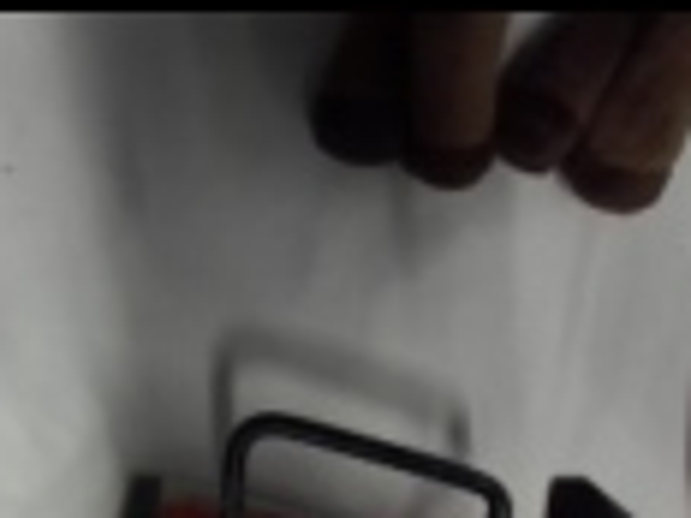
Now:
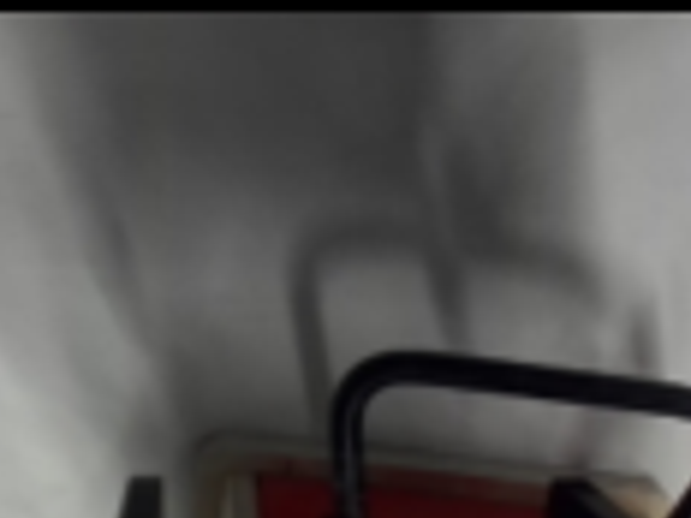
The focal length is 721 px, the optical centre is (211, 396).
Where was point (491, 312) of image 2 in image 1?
[355, 406]
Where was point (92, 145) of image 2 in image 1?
[84, 243]
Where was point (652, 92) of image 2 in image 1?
[469, 271]
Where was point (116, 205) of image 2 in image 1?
[94, 287]
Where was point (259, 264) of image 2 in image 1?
[191, 346]
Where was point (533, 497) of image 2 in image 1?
out of view
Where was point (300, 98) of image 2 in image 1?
[235, 236]
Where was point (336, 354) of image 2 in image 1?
[240, 421]
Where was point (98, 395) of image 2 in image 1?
[54, 428]
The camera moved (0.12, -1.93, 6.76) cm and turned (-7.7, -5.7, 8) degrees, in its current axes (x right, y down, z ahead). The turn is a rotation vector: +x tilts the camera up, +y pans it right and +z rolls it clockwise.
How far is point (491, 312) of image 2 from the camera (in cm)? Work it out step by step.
Match in image 1: (355, 406)
Lens distortion: small
Without the rotation = (355, 406) rotated by (7.7, 5.7, -8) degrees = (426, 282)
Disparity in x = 426 - 491 = -65 px
Pixels from centre = 426 - 211 = 215 px
Depth = (focal length · move right - pixels from centre · move ahead) / disparity = (721 · 0.12 - 215 · 6.76) / (-65) = (86.52 - 1453.4) / (-65) = -1366.88 / (-65) = 21.0 cm
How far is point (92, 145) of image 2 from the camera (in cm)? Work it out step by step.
Match in image 1: (84, 243)
Lens distortion: small
Without the rotation = (84, 243) rotated by (7.7, 5.7, -8) degrees = (126, 156)
Disparity in x = 126 - 92 = 34 px
Pixels from centre = 126 - 211 = -85 px
Depth = (focal length · move right - pixels from centre · move ahead) / disparity = (721 · 0.12 - (-85) · 6.76) / 34 = (86.52 - (-574.6)) / 34 = 661.12 / 34 = 19.4 cm
